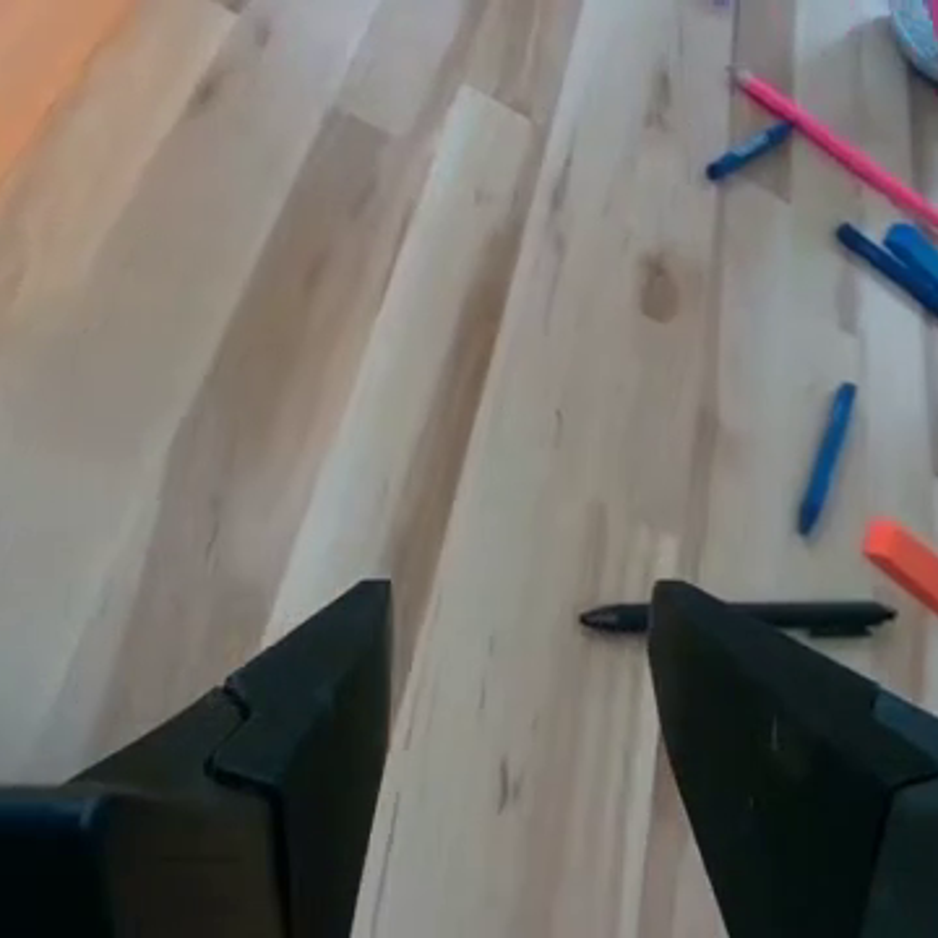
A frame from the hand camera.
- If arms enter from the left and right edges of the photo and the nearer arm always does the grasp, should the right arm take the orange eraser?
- yes
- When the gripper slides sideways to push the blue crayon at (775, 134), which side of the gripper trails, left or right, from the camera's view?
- left
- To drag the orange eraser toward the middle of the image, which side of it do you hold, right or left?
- left
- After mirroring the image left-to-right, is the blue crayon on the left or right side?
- left
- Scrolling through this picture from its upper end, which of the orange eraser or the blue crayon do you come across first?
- the blue crayon
